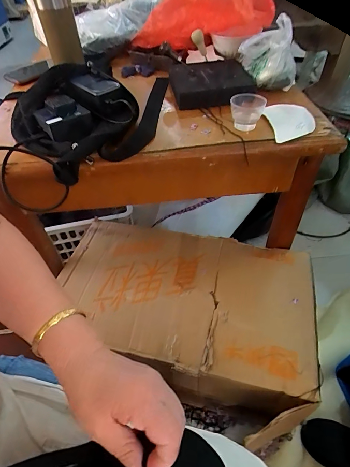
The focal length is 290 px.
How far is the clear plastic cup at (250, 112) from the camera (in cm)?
48.5
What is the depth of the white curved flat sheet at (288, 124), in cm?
50.0
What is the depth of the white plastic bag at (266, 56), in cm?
54.7
